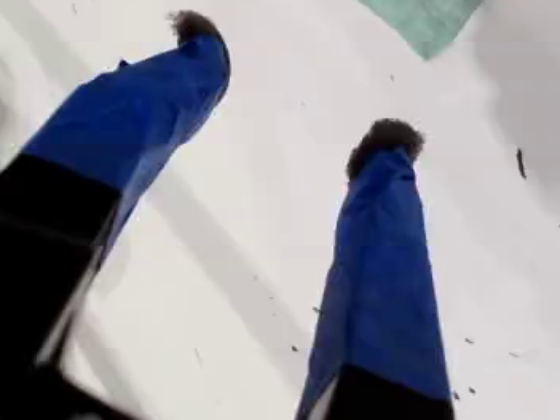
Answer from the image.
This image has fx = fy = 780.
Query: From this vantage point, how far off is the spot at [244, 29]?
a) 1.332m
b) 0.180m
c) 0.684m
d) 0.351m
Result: d)
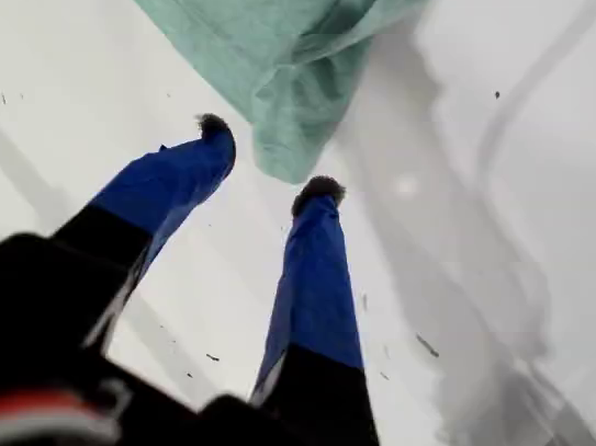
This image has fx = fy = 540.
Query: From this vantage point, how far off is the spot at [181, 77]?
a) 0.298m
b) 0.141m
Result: a)
